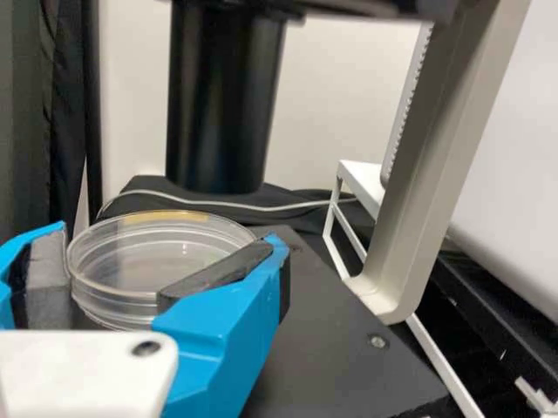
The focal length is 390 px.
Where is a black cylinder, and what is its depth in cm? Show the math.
Position in the image: (225, 104)
Edge pixels: (168, 93), (273, 104)
Apparent size = sqrt((273 - 168)^2 + (104 - 93)^2) = 106 px
Physical size: about 4.1 cm
Depth = focal length * physical size / apparent size = 390 * 4.1 / 106 = 15.1 cm
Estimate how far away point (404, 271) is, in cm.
24.4
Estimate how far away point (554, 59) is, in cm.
26.2
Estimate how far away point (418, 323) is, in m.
0.392
